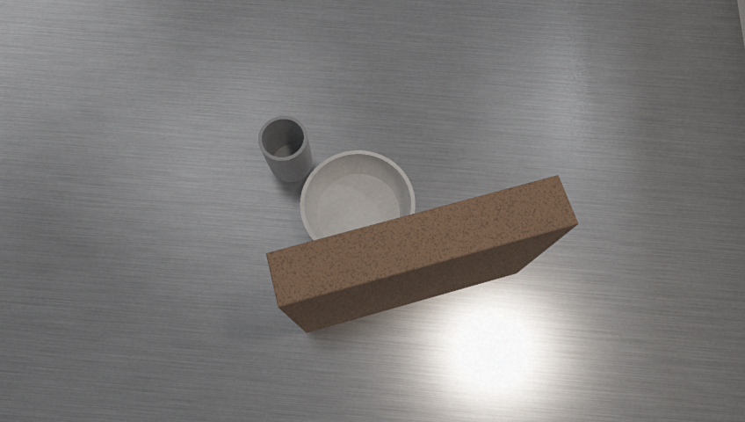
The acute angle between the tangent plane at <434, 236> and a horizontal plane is 0 deg.
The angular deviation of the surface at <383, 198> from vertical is 90 deg.
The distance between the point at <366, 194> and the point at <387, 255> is 19.8 cm.
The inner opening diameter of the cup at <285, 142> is 4.1 cm.
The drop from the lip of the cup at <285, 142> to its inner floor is 5.7 cm.
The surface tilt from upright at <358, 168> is 30 deg.
